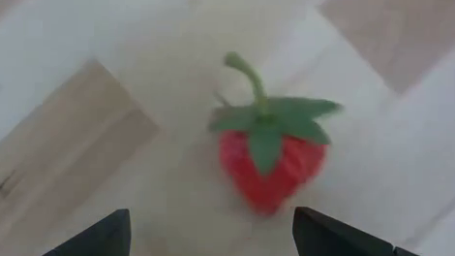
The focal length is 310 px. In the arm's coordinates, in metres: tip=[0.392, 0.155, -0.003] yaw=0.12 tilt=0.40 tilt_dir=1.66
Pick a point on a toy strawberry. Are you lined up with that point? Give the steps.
Toy strawberry: at (269, 156)
Spot straight below the gripper: (211, 215)
Offset right in the picture ≈ 0.014 m
Offset up in the picture ≈ 0.019 m
Picture right, in the arm's axes = (cos(yaw), sin(yaw)) = (cos(0.12), sin(0.12)) = (0.993, 0.120)
Picture up, in the arm's axes = (-sin(yaw), cos(yaw)) = (-0.120, 0.993)
Move = offset right * picture right + offset up * picture up = 0.014 * (0.993, 0.120) + 0.019 * (-0.120, 0.993) = (0.012, 0.021) m
New position = tip + move = (0.392, 0.155) + (0.012, 0.021) = (0.404, 0.176) m
Distance to move = sqrt(0.012^2 + 0.021^2) = 0.024 m
Lined up (within 0.02 m)? 0.024 >= 0.02, so no
